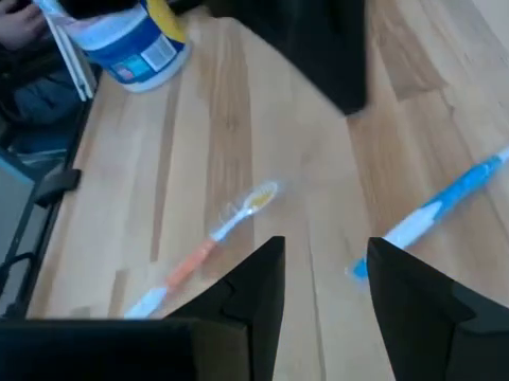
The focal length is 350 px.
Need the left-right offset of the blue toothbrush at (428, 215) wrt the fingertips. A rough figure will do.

Right by 0.08 meters.

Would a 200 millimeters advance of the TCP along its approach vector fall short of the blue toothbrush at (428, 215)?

Nope.

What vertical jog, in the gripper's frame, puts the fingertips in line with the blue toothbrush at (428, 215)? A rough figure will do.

Down by 0.04 meters.

